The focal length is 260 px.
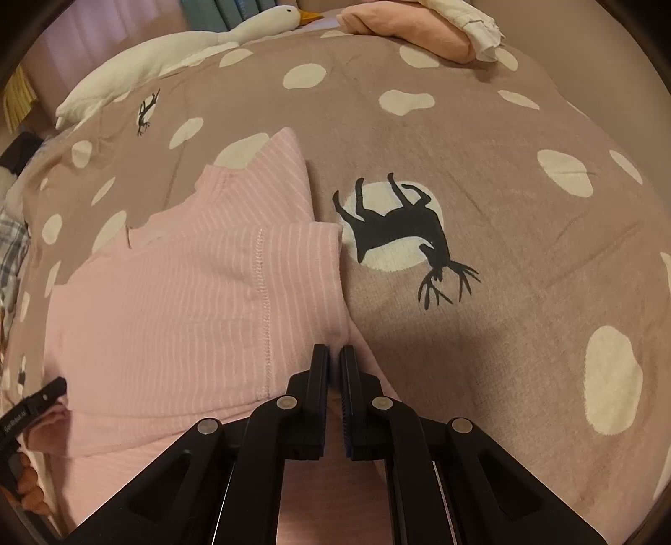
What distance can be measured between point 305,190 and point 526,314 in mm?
144

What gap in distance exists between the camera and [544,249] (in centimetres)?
12.6

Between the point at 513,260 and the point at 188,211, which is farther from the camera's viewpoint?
the point at 188,211

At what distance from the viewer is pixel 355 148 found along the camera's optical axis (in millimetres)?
195

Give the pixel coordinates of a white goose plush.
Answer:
(176, 45)

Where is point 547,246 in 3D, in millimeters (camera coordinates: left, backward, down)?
(-140, -127, -28)

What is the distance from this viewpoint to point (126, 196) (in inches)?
10.27

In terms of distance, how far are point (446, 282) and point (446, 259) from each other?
1.5cm

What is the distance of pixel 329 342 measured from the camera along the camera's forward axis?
0.114m

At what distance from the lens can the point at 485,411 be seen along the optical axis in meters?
0.096

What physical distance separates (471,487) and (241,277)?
0.135 m

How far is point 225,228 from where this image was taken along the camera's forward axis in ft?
0.505

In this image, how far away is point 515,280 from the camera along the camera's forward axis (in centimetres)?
12.2

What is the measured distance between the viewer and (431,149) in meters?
0.182

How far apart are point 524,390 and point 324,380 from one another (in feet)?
0.325

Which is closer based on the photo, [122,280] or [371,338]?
[371,338]

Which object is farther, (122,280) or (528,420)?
(122,280)

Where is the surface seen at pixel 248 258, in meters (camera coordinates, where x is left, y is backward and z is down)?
(0.046, -0.133, -0.016)
